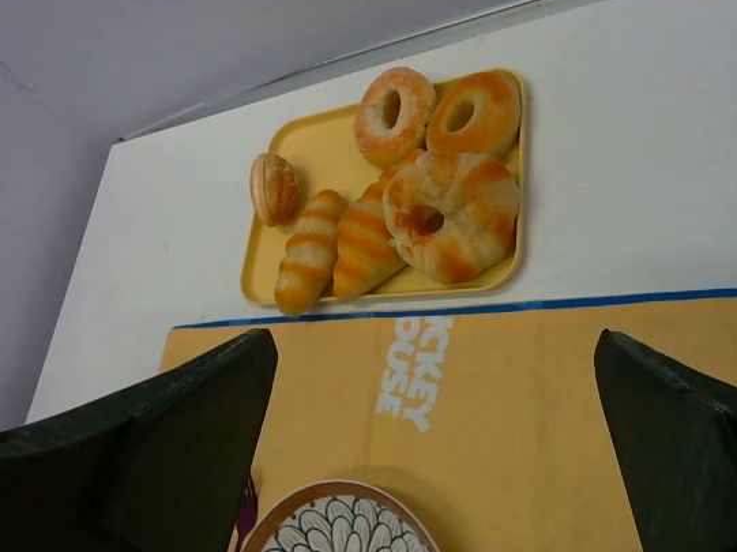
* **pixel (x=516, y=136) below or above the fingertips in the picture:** Above.
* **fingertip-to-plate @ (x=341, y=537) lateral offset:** Left by 7.0 cm.
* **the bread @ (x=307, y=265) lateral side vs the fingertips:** Left.
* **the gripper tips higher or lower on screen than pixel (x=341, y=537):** Higher.
